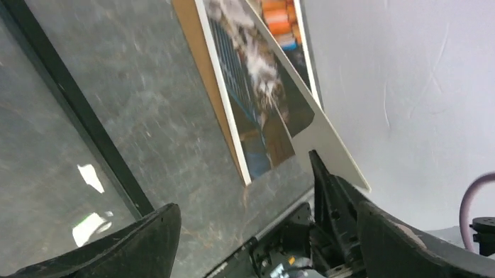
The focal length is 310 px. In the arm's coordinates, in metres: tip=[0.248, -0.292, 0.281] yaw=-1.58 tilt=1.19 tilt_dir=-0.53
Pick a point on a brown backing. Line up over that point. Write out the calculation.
Brown backing: at (190, 24)
Spot straight below the gripper: (66, 198)
Gap right in the picture ≈ 0.146 m
Gap up in the picture ≈ 0.246 m
Picture right, in the arm's axes = (cos(yaw), sin(yaw)) = (cos(-1.58), sin(-1.58)) = (-0.009, -1.000)
Picture up, in the arm's axes = (-sin(yaw), cos(yaw)) = (1.000, -0.009)
Move = gap right × picture right + gap up × picture up = 0.146 × (-0.009, -1.000) + 0.246 × (1.000, -0.009) = (0.245, -0.148) m
Target = tip + move = (0.248, -0.292) + (0.245, -0.148) = (0.493, -0.440) m
Distance to move = √(0.245² + (-0.148)²) = 0.286 m
Lined up to begin with (within 0.02 m)? 0.286 ≥ 0.02, so no
